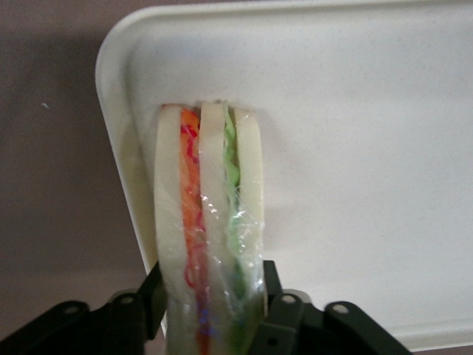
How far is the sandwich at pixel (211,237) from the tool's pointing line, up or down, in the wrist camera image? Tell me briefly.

Approximately 3.6 cm up.

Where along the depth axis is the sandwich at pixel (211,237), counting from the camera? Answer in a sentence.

That's 12.0 cm.

